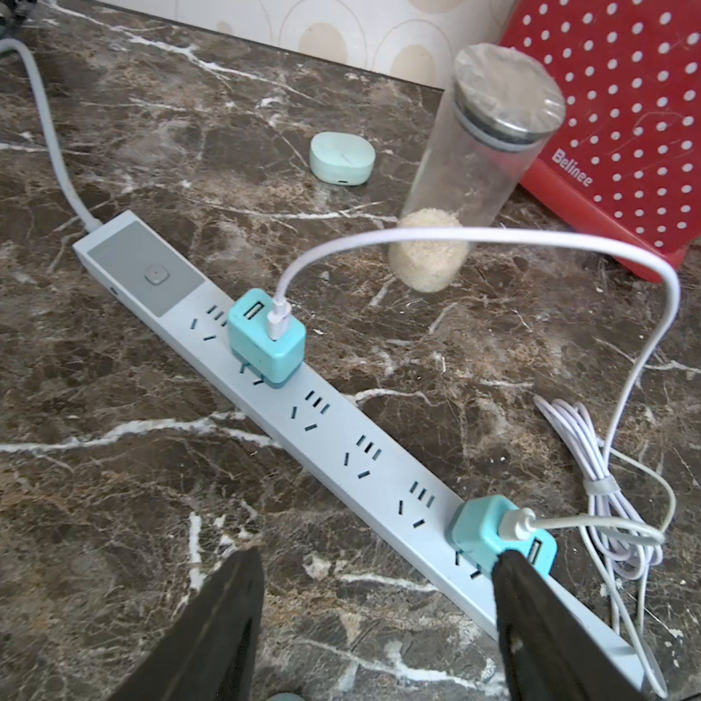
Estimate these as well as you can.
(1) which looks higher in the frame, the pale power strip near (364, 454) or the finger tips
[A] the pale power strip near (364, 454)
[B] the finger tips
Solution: [A]
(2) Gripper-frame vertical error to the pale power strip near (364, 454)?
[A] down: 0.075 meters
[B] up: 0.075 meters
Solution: [A]
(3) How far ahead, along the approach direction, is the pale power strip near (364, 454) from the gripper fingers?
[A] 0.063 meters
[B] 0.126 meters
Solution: [B]
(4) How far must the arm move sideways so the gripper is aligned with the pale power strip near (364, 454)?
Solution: left: 0.005 meters
